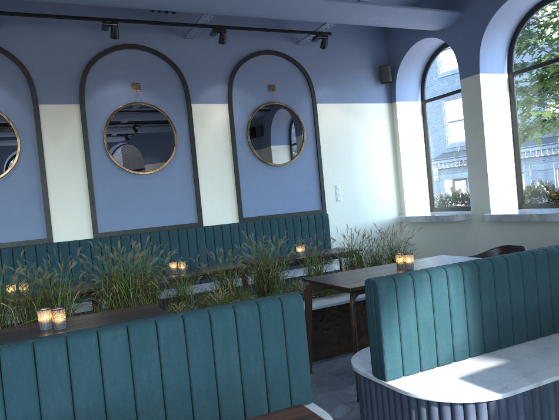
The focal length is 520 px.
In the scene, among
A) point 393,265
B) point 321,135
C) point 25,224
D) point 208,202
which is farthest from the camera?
point 321,135

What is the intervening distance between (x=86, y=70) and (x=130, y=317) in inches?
150

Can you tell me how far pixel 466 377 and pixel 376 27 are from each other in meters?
6.34

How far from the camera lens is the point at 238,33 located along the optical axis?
681cm

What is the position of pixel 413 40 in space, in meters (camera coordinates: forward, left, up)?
(7.25, -1.87, 2.35)

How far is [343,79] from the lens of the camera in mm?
7473

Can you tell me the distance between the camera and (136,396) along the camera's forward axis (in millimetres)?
2025

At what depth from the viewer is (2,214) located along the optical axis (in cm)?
562

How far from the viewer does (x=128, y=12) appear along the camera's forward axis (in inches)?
245

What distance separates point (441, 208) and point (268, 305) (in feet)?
19.7

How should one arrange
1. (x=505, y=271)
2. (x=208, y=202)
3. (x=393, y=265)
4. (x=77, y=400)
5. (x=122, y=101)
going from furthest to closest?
(x=208, y=202), (x=122, y=101), (x=393, y=265), (x=505, y=271), (x=77, y=400)

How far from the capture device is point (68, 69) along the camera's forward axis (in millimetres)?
5938

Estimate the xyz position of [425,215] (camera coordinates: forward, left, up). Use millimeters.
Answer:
(7099, -1997, -73)

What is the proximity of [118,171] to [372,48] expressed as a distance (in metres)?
4.10

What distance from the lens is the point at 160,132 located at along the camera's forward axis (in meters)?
6.34

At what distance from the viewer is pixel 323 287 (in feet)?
13.2

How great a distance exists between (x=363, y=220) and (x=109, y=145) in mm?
3634

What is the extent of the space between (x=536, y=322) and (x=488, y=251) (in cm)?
185

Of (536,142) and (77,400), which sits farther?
(536,142)

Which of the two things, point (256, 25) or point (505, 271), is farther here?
point (256, 25)

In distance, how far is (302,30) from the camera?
23.6ft

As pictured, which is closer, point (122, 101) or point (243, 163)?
point (122, 101)

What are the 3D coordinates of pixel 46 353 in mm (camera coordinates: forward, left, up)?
(1894, 842, -520)
